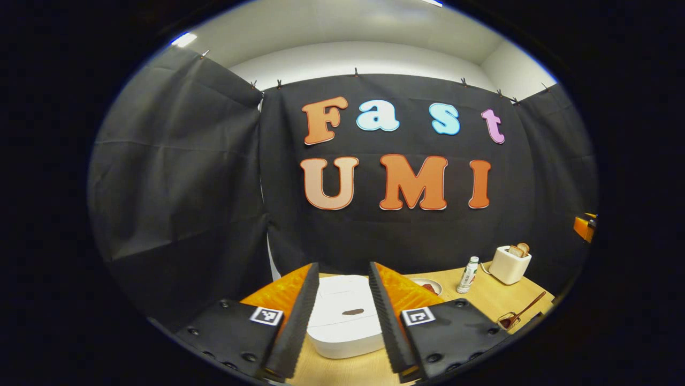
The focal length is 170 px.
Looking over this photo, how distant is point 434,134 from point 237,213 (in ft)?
3.818

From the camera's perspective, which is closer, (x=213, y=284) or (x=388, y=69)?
(x=213, y=284)

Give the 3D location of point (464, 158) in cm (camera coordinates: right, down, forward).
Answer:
(67.5, -21.8, 75.9)

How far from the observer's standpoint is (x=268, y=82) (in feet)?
3.146

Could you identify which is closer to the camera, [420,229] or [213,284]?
[213,284]

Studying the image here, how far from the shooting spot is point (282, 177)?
38.69 inches

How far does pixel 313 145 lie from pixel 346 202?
0.419m

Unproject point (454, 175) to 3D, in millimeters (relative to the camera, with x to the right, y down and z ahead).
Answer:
(602, -113, 776)

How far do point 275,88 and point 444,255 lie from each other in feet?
5.549

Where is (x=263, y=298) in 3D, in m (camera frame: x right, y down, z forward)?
(-0.049, 0.073, 0.077)

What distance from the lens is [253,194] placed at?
91.6 cm

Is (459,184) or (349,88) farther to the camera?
(349,88)

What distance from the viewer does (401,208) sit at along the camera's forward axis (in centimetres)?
84.5

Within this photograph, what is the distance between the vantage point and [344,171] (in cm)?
89.8

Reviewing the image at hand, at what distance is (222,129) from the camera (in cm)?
66.8

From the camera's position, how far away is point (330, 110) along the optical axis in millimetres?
901

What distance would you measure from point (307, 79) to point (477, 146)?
3.966 feet

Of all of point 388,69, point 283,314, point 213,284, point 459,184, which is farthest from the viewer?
point 388,69

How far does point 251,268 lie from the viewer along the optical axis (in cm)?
79.5

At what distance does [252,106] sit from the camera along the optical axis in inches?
34.75

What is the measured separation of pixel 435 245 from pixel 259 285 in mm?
1088

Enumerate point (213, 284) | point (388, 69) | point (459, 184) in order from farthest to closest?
point (388, 69) → point (459, 184) → point (213, 284)

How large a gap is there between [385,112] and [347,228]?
2.505ft
